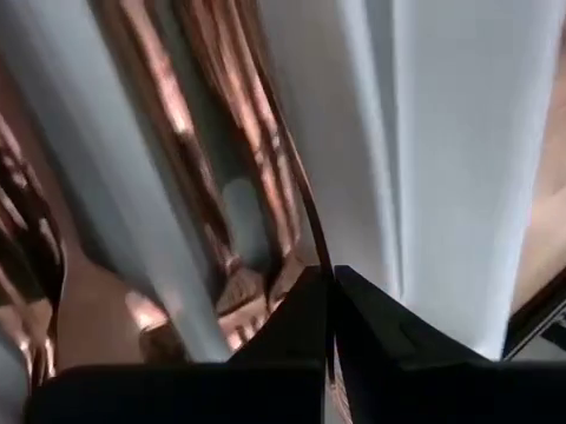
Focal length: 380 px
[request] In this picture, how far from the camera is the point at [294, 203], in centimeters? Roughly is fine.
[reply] 12 centimeters
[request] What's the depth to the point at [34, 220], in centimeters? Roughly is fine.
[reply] 9 centimeters
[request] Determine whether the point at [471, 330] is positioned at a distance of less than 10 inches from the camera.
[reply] Yes
